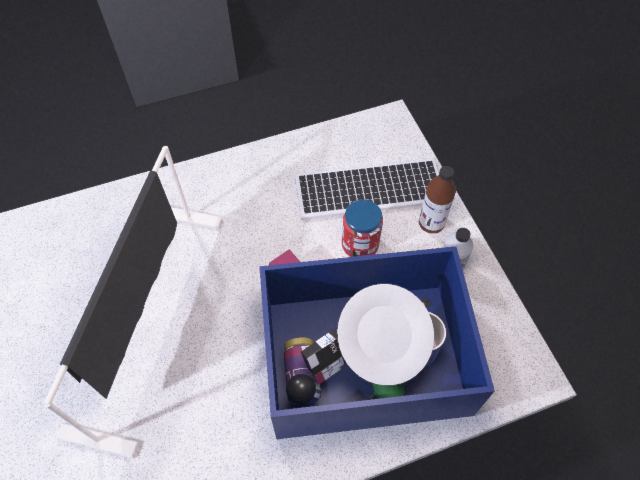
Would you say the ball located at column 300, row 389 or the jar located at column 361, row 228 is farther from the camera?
the jar

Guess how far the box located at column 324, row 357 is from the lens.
1.17 m

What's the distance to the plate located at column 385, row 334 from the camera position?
1.20 m

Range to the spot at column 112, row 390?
1.26 m

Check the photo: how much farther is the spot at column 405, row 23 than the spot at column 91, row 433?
1.80 m

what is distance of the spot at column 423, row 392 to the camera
1.26 m

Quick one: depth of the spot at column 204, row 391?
1.26 m

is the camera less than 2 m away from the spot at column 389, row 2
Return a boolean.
false

